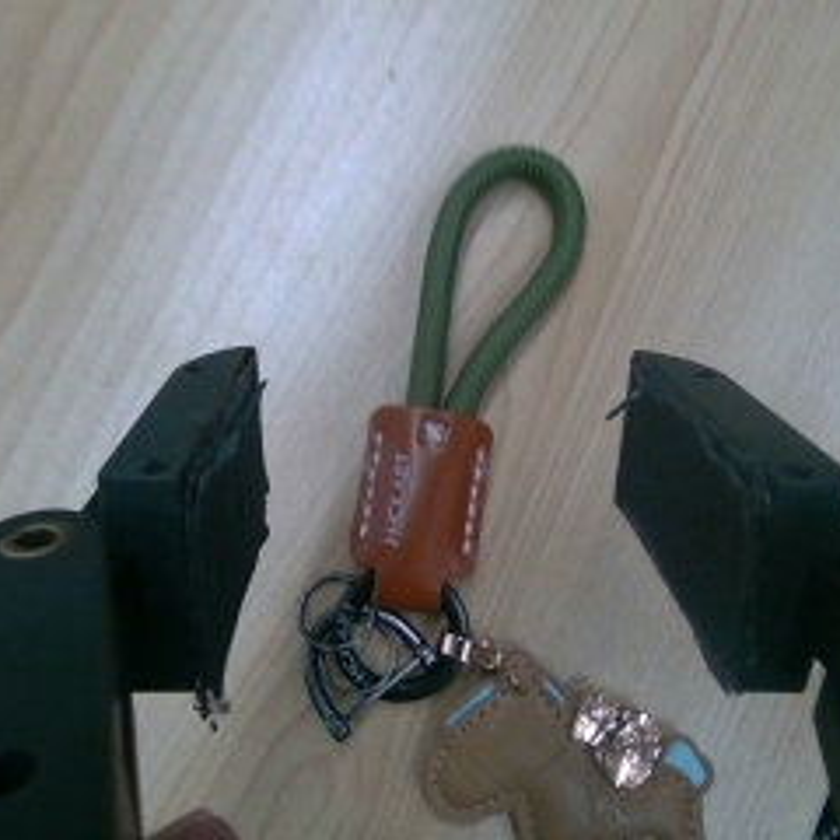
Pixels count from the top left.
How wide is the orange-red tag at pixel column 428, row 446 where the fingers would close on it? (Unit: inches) roughly 1.0 in
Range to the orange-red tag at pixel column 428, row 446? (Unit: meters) About 0.156 m.
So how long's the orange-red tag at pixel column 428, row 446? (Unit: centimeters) It comes to about 4.0 cm.
